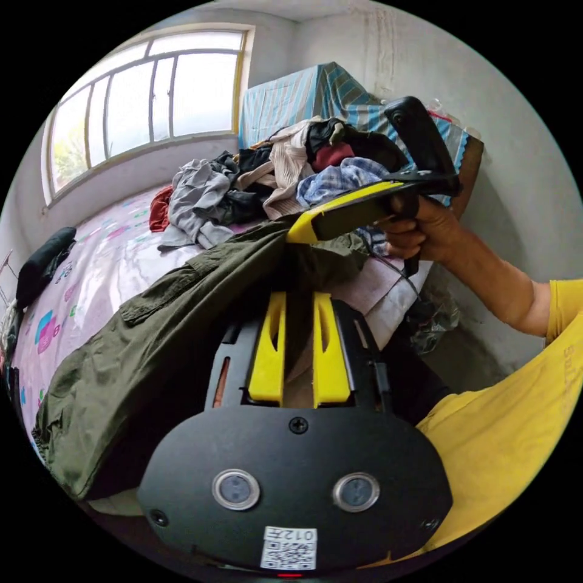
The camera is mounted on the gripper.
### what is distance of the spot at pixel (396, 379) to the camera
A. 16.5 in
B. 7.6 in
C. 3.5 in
A

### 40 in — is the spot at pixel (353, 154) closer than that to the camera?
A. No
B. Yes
B

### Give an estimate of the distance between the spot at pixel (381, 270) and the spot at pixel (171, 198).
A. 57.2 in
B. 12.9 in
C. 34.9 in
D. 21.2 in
C

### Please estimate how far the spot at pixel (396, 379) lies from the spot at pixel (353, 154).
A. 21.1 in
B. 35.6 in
B

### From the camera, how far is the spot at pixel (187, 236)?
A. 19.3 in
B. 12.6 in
A

